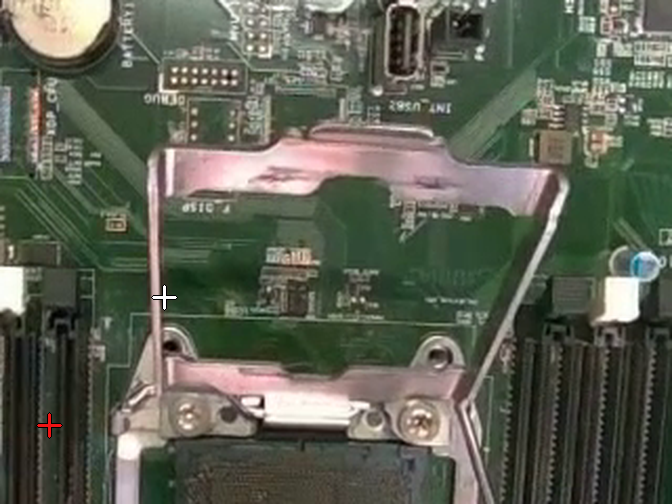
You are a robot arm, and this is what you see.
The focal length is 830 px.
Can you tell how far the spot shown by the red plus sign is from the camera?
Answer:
The depth is 16.5 centimetres.
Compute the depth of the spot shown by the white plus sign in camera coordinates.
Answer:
It's about 16.9 centimetres away.
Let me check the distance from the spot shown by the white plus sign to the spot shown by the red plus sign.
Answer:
It's about 3.6 centimetres.
